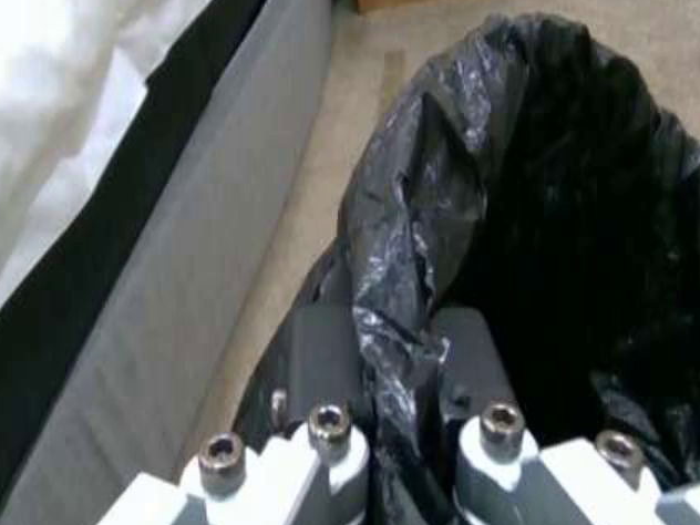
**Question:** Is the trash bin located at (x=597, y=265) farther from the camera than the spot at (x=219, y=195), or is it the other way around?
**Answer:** the spot at (x=219, y=195)

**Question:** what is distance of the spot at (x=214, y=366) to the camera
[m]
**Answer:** 0.637 m

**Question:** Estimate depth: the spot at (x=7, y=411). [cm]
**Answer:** 35.0 cm

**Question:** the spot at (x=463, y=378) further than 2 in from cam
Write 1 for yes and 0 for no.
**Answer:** 1

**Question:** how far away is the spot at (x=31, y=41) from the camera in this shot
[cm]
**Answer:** 31.7 cm

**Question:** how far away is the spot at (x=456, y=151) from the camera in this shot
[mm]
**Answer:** 141 mm

